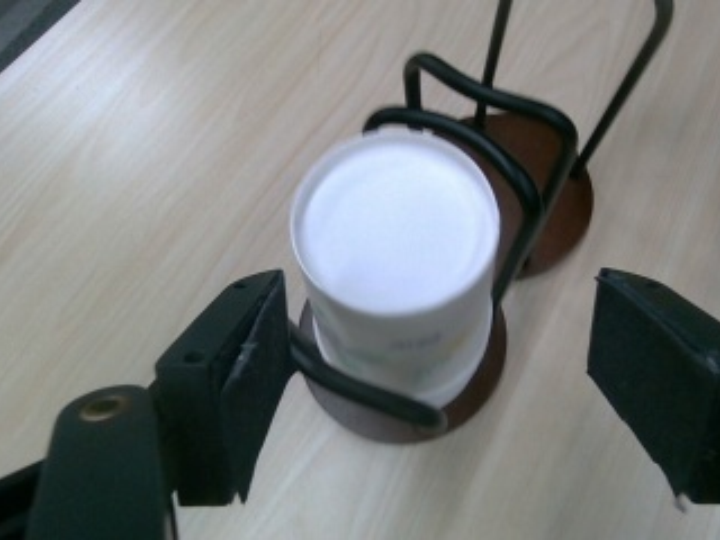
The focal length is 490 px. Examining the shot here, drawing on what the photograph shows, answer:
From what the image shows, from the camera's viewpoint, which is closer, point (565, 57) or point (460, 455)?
point (460, 455)

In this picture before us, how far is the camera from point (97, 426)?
6.4 cm

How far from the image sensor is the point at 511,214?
268 millimetres

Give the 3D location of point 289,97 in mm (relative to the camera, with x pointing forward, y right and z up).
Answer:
(328, -47, 115)

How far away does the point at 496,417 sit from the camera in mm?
239

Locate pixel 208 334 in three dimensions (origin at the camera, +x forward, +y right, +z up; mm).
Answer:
(77, -23, -10)

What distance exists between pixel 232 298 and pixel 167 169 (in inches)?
10.06

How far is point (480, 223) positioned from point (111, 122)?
295 mm

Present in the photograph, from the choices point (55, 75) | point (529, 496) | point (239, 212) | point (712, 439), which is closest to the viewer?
point (712, 439)

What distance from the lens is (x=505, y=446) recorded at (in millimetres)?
233

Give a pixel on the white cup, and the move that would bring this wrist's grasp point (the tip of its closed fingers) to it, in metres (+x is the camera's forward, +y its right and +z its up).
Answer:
(394,264), offset (0.021, -0.008, 0.009)

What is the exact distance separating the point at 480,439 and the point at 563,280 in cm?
9.8

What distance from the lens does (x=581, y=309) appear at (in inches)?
10.02

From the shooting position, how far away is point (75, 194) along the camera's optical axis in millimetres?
316

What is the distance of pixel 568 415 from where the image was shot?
236 millimetres

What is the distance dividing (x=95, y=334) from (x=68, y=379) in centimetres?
2.6

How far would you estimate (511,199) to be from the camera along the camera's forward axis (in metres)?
0.27

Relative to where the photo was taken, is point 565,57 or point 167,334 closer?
point 167,334
